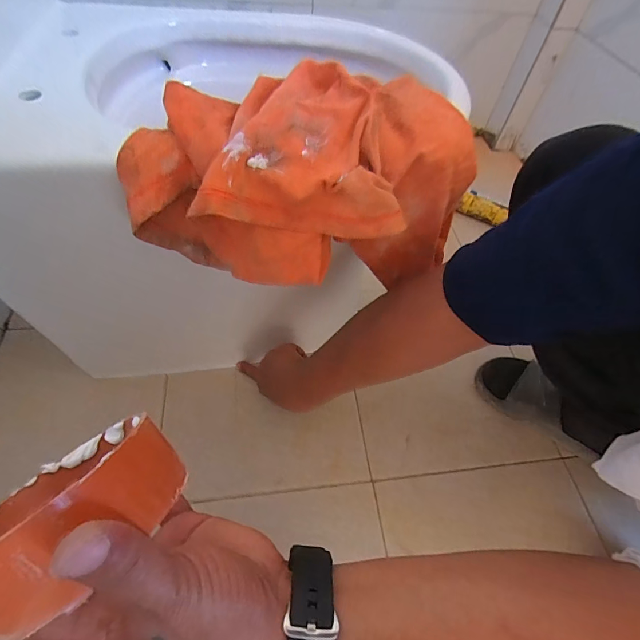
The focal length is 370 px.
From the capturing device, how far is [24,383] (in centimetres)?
57.1

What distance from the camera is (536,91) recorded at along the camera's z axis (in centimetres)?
97.7

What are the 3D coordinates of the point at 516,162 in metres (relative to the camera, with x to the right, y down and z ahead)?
(0.572, -0.457, 1.078)

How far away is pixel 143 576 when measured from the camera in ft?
0.49

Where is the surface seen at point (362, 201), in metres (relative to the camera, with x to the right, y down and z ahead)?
(0.032, -0.089, 0.278)

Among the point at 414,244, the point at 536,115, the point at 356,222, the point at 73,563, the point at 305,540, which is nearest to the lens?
the point at 73,563

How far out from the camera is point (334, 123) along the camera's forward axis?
27.9 cm

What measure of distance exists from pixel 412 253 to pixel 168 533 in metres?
0.30

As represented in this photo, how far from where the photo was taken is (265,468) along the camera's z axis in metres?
0.53

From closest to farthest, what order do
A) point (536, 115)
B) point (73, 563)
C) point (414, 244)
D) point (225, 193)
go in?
1. point (73, 563)
2. point (225, 193)
3. point (414, 244)
4. point (536, 115)

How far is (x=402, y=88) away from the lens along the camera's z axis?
31.2 centimetres

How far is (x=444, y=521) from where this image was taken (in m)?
0.50

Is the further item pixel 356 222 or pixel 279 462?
pixel 279 462

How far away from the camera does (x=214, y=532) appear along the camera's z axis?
0.725 feet

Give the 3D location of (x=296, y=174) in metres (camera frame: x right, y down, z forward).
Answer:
(-0.018, -0.109, 0.279)

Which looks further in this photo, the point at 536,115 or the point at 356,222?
the point at 536,115

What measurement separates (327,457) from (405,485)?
11.8 centimetres

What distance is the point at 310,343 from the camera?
63.5 centimetres

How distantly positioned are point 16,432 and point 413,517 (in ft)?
1.91

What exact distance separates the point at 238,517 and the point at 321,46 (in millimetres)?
637

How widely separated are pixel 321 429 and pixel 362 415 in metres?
0.07

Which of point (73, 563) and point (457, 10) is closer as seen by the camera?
point (73, 563)

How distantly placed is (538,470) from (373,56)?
63.2 cm
